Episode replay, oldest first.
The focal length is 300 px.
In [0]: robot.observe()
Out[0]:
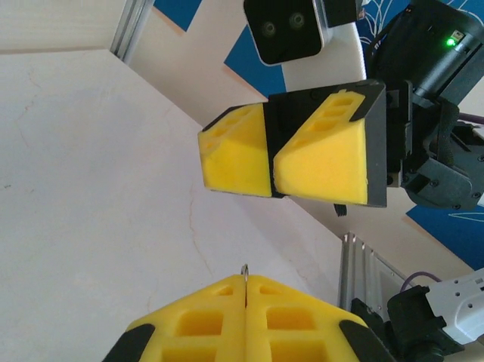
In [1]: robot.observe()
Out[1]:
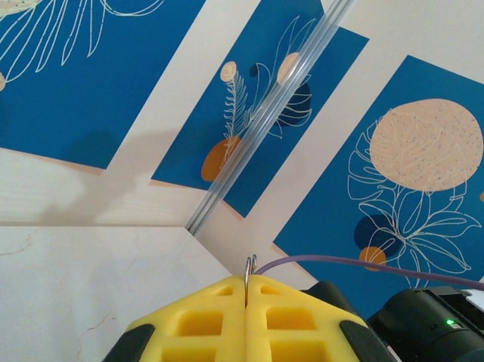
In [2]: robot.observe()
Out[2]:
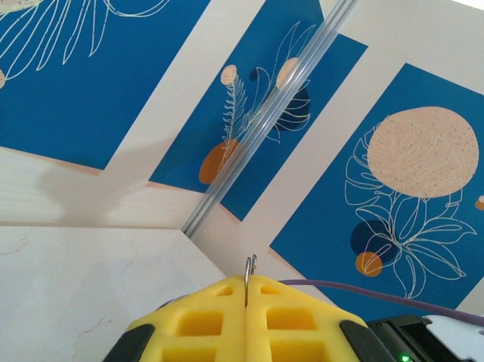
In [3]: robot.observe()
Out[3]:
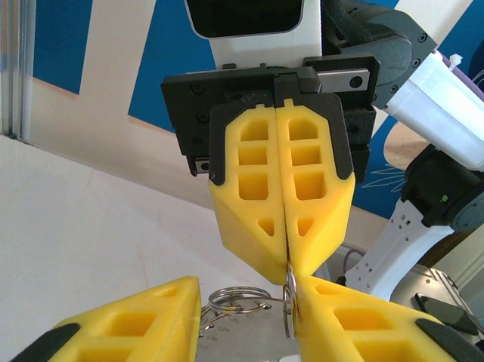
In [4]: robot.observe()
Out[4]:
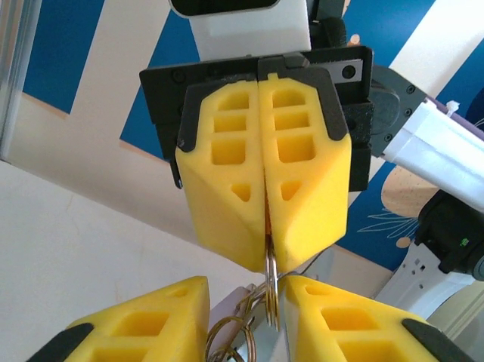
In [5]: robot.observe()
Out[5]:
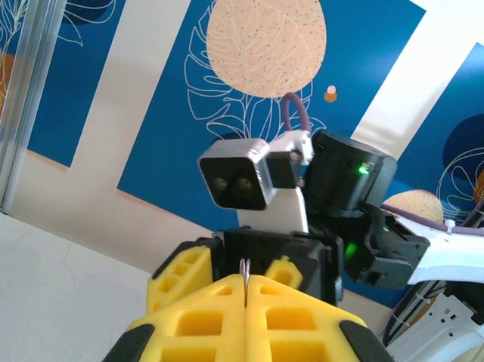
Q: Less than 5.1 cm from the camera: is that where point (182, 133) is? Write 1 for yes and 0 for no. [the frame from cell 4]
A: 0
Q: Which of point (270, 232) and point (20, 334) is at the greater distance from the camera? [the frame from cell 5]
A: point (20, 334)
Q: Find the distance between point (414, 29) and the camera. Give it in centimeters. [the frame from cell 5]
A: 58.1
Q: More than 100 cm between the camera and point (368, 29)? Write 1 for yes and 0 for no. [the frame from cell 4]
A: 0
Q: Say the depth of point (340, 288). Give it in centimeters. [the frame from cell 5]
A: 18.5
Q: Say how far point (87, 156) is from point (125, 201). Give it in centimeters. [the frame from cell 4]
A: 13.2
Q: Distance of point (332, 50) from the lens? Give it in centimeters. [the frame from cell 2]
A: 86.1
